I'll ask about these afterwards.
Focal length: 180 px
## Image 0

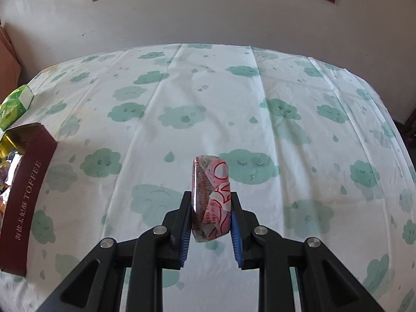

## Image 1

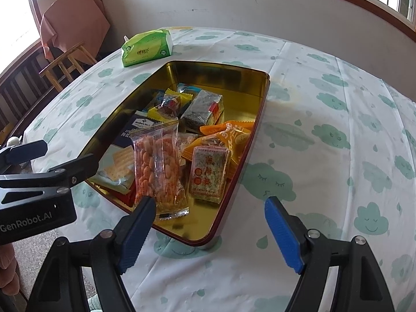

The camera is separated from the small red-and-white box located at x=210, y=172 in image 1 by 6.4 inches.
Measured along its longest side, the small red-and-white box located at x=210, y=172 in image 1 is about 2.1 inches.
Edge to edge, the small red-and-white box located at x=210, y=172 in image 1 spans 1.3 inches.
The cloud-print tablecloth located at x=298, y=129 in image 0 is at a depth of 8.9 inches.
